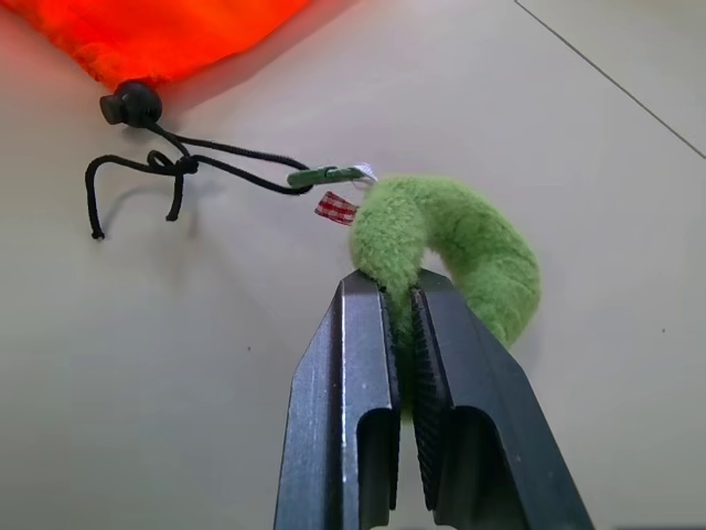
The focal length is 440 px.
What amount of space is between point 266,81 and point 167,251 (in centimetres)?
9.5

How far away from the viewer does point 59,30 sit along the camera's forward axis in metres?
0.171

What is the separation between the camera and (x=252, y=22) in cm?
19.9

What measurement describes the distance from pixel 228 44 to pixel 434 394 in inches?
7.29

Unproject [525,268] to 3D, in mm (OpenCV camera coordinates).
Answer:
(42, 1, 103)

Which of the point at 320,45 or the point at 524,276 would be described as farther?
the point at 320,45

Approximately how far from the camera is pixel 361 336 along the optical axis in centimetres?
7.0

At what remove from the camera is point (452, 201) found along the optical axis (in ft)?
0.340

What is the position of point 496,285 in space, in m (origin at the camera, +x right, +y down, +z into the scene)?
(0.035, 0.005, 0.101)

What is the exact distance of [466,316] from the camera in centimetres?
7.4

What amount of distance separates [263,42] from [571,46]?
0.187m

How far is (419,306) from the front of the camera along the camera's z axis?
0.249 feet

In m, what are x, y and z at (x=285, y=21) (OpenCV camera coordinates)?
(-0.031, -0.122, 0.216)

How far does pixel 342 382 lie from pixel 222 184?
0.399 feet

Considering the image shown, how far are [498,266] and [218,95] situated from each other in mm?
143

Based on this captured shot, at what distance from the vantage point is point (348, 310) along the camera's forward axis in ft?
0.247

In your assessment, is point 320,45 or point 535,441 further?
point 320,45

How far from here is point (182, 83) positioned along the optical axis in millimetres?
184

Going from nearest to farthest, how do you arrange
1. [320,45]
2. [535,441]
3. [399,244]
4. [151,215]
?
[535,441] → [399,244] → [151,215] → [320,45]

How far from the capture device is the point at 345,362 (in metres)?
0.065

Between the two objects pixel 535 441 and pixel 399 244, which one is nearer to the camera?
pixel 535 441

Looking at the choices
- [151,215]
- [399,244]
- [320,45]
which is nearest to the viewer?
[399,244]
